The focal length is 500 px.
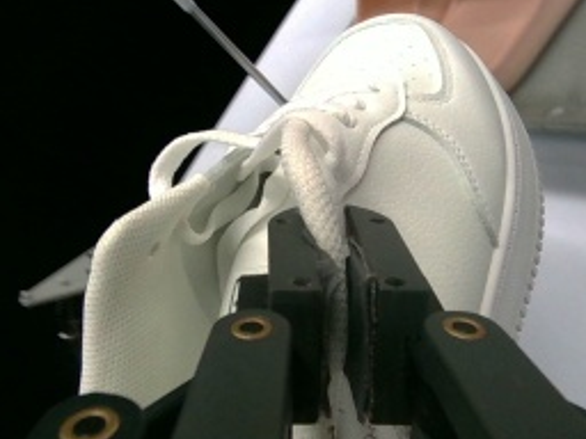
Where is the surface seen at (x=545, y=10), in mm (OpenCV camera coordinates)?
(182, -151, 359)

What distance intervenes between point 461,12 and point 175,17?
0.96m

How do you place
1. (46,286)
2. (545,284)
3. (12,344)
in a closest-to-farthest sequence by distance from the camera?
(545,284)
(46,286)
(12,344)

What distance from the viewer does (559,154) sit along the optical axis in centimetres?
32.3

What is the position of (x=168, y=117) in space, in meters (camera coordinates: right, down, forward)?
(-0.315, -0.258, 1.251)

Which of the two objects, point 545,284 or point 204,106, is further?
point 204,106

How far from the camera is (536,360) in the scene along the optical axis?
0.27 meters

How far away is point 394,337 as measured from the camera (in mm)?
77

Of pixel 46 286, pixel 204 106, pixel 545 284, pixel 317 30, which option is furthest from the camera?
pixel 204 106

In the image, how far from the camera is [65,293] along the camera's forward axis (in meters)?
0.38

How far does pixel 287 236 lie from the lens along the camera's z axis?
9.7 centimetres

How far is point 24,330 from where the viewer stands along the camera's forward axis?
114.4 cm

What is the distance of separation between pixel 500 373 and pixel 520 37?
0.36m

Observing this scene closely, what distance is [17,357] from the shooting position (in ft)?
3.76

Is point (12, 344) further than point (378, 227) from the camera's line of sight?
Yes

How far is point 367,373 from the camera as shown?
7.9cm

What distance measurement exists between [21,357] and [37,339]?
0.05 meters

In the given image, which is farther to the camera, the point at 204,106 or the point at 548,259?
the point at 204,106

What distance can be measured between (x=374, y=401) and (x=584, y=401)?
0.22m

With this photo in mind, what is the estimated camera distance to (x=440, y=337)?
68 millimetres

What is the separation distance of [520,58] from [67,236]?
1.08 metres

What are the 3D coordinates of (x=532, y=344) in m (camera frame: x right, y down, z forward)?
(0.131, 0.069, 0.275)

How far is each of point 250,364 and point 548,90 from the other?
358 mm
